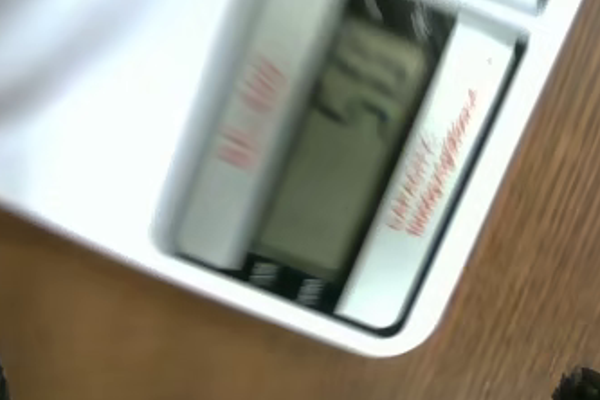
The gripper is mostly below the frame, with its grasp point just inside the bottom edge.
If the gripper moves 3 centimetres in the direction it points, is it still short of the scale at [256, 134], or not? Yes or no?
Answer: Yes
